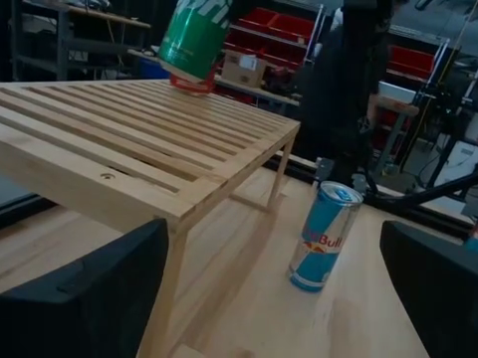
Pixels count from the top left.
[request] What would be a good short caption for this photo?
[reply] Drink cans in a robotics workshop
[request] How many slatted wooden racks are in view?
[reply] There is one slatted wooden rack.
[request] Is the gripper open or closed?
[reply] Open
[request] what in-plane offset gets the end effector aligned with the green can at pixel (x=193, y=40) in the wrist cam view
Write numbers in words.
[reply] Left by eighty-two millimetres, up by eighty-four millimetres
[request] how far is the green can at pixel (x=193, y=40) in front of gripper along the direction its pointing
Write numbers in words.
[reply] Three hundred nineteen millimetres
